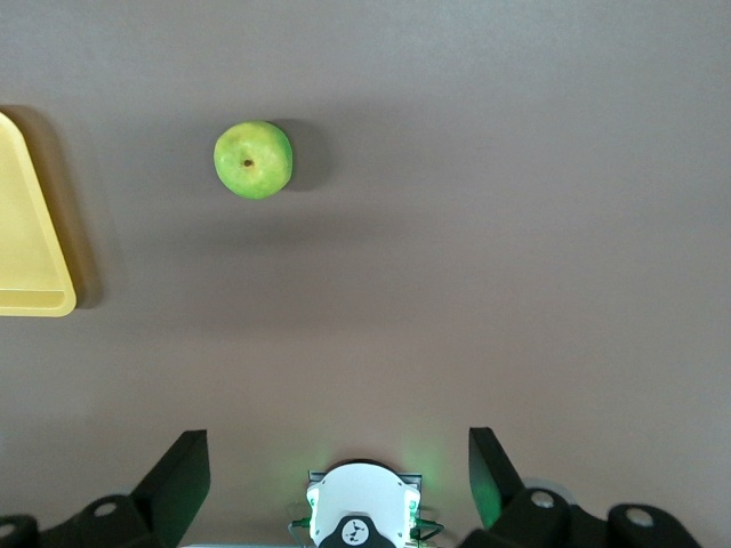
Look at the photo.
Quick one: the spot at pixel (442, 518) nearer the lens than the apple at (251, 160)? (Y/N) N
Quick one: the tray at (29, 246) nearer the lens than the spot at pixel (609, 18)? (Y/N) N
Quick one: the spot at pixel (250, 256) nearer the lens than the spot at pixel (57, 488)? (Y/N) Y
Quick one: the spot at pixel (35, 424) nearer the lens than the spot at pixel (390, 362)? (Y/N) N
